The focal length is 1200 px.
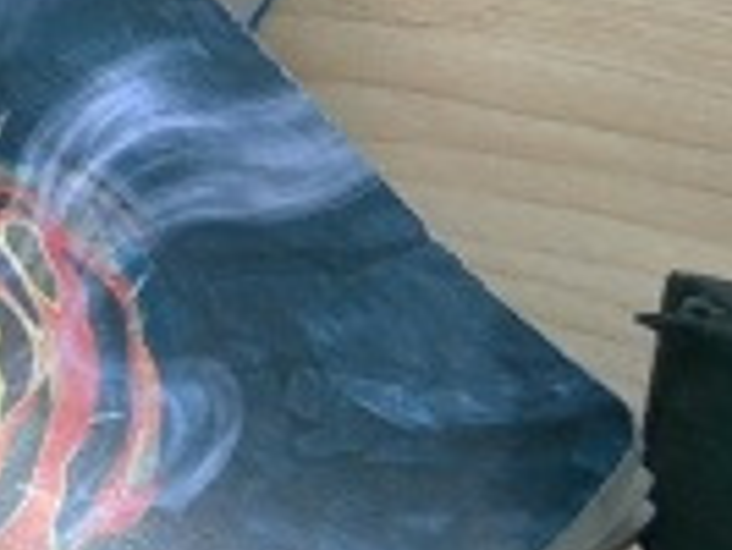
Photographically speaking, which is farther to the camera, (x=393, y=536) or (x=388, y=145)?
(x=388, y=145)

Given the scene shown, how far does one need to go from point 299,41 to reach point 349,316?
10.6cm

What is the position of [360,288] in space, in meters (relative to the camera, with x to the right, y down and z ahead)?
(-0.001, 0.001, 0.096)

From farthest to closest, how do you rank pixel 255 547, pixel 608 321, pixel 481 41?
pixel 481 41 → pixel 608 321 → pixel 255 547

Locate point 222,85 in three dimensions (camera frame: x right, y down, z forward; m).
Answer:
(-0.013, -0.017, 0.108)

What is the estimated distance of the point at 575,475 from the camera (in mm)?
88

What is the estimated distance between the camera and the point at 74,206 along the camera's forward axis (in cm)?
10.0

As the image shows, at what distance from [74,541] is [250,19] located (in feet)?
0.405

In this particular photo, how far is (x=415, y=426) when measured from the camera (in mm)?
90

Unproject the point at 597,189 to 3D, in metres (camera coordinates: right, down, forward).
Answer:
(0.030, -0.012, 0.173)

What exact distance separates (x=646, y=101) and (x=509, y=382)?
100 millimetres

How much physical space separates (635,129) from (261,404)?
0.103 m

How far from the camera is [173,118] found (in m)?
0.105

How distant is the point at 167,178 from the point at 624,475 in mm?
43

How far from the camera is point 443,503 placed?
0.284 ft

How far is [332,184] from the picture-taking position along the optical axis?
0.101 m

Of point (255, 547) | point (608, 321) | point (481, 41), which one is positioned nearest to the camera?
point (255, 547)

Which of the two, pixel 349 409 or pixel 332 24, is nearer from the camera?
pixel 349 409

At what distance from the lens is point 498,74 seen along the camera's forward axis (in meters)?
0.186

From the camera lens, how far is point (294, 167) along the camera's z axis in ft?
0.335

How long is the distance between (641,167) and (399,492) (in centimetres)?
9.9

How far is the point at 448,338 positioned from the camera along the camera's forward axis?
94mm
